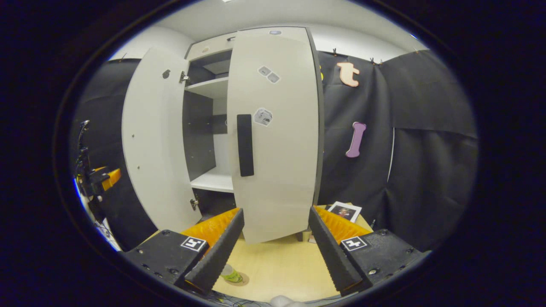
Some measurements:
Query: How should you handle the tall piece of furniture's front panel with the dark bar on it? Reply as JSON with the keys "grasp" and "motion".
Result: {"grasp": "close the jaws around the dark vertical handle", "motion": "pull gently and follow the door's swing as it turns on its hinges"}
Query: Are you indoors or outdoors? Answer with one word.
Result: Indoors
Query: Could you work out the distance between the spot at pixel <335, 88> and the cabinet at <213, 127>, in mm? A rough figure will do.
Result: 847
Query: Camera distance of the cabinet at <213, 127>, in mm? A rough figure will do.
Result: 653
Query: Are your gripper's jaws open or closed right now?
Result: They are open.
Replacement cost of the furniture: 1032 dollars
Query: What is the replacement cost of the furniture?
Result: 1032 dollars
